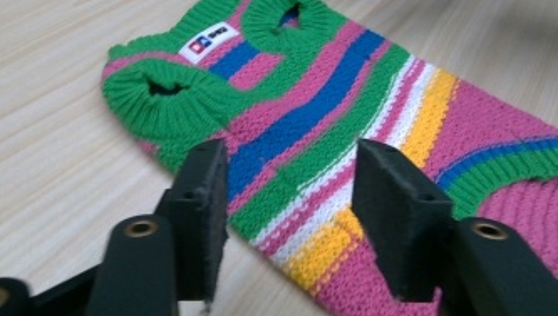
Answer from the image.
> Pick the farther one: point column 71, row 147 or point column 510, row 22.
point column 510, row 22
> Pick the farther one: point column 79, row 137 or point column 4, row 236.
point column 79, row 137
> How far away from the viewer does point column 148, row 166 sit?
roughly 17 cm
> How distant is point column 4, row 236 from point column 148, row 166?
roughly 7 cm
